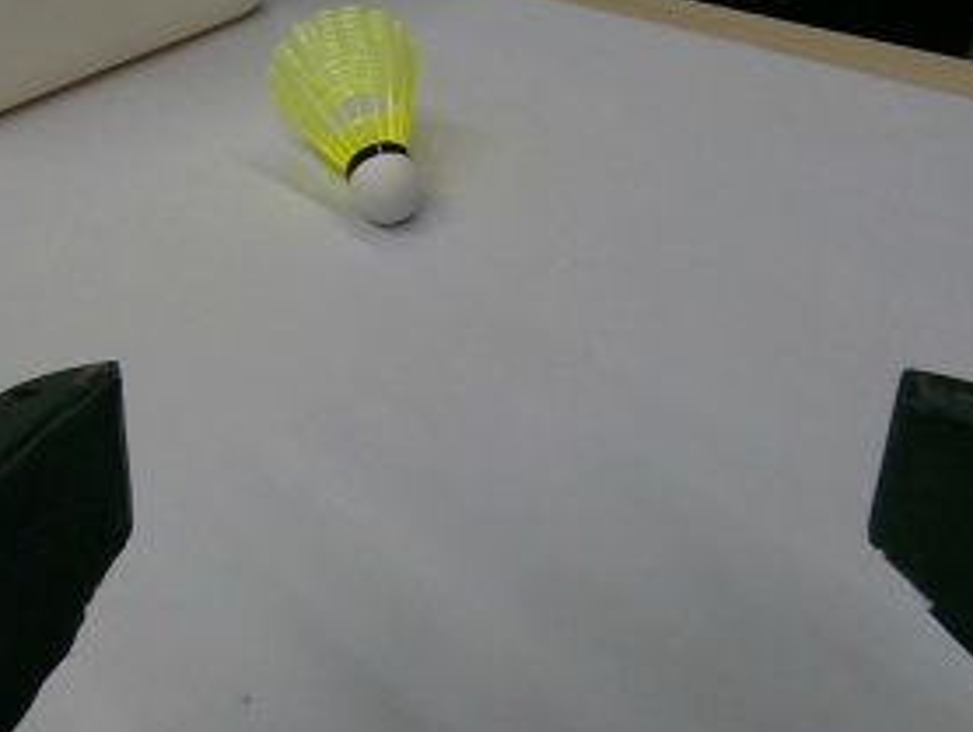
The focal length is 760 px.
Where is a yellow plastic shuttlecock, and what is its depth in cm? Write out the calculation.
Pixel: (344, 68)
Endpoints: (338, 8), (346, 183)
Span in the image = √((346 - 338)² + (183 - 8)²) = 175 px
Physical span ≈ 7.0 cm
Distance from the camera = focal length · physical span / span in the image = 760 · 7.0 / 175 = 30.4 cm
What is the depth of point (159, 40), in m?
0.415
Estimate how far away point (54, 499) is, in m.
0.065
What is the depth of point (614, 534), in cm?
18.6
